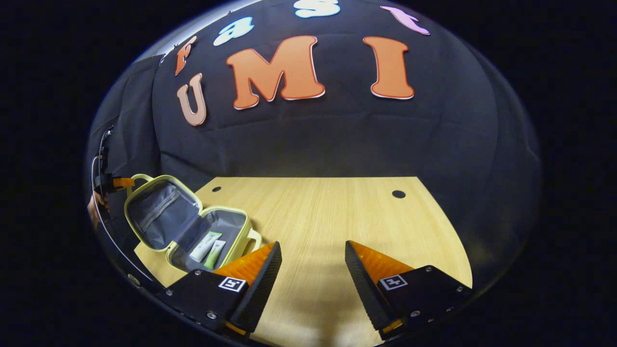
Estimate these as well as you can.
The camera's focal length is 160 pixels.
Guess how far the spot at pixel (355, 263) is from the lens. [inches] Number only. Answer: 4.1
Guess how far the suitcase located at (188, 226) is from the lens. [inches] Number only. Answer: 13.3
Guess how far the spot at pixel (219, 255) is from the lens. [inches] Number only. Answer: 12.6
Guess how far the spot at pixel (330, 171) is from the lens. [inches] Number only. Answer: 25.5
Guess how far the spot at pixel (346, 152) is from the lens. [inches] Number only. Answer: 22.6
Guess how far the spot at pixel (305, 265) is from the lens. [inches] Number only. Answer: 12.4
